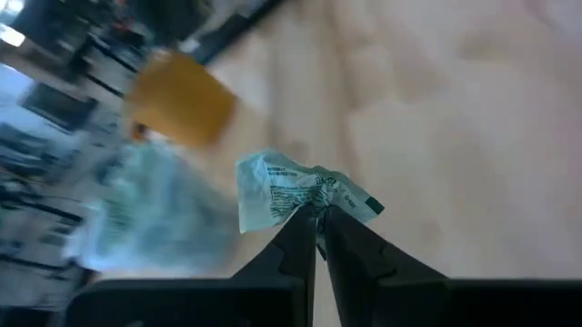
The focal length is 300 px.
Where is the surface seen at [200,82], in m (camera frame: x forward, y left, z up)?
(0.339, 0.107, 0.097)

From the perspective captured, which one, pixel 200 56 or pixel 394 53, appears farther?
pixel 200 56

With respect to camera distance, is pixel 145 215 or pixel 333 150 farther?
pixel 333 150

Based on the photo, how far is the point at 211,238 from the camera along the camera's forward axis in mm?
233

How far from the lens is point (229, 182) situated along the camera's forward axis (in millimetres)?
298

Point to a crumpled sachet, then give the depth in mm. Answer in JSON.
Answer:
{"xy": [296, 189], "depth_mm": 113}

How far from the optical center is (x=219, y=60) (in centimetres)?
48.5

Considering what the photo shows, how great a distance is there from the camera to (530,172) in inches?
5.50

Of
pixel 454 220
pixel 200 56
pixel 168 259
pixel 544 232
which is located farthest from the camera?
pixel 200 56

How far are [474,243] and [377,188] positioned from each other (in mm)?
63

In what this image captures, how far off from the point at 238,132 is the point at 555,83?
269mm

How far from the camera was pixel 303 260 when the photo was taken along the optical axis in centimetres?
6.5

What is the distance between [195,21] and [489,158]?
0.169m

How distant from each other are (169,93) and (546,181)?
0.320 meters

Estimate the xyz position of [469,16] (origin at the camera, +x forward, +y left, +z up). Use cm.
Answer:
(20.6, -12.4, 10.6)

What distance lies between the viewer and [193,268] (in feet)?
0.788

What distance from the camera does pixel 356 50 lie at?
268 mm

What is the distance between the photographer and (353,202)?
4.54 inches
